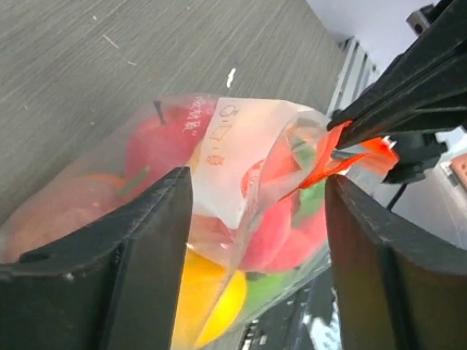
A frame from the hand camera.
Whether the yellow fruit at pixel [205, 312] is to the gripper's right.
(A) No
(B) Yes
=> A
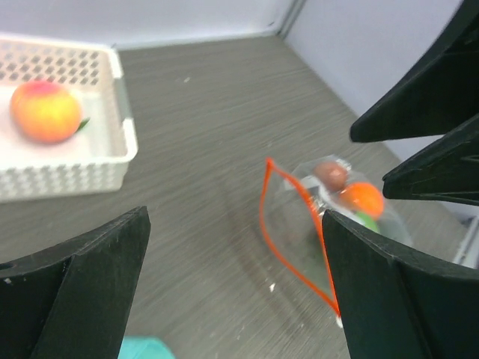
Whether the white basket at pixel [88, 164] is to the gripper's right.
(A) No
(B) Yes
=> A
